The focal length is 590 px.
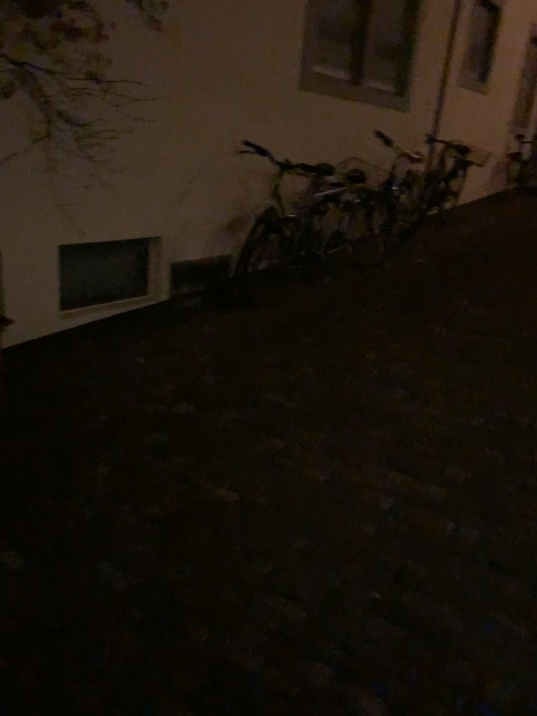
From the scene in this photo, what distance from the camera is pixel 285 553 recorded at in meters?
1.99

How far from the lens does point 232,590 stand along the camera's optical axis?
1828 mm

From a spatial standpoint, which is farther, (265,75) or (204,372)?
(265,75)

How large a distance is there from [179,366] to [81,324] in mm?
747

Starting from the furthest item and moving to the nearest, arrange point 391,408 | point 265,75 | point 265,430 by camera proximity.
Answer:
point 265,75 → point 391,408 → point 265,430

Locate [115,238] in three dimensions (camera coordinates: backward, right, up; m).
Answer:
(-3.59, -0.92, 0.68)

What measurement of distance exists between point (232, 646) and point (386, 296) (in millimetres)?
3452

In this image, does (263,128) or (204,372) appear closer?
(204,372)

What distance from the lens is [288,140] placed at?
4594mm

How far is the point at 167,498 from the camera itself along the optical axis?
2266 millimetres

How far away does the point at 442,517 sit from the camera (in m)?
2.17

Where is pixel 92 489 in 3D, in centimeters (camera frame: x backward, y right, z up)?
(-231, -68, -54)

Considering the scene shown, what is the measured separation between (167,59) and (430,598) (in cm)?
312

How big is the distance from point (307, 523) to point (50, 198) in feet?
7.10

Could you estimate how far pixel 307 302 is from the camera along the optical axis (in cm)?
450

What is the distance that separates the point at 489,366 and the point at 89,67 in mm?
2675

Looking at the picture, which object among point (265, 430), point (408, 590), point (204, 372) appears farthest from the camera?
point (204, 372)

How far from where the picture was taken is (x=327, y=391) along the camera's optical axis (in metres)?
3.12

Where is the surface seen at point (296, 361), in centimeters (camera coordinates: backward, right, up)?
(-348, 17, -6)

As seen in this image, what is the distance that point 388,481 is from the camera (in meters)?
2.38

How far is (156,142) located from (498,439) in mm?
2566

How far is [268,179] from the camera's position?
4.59 meters
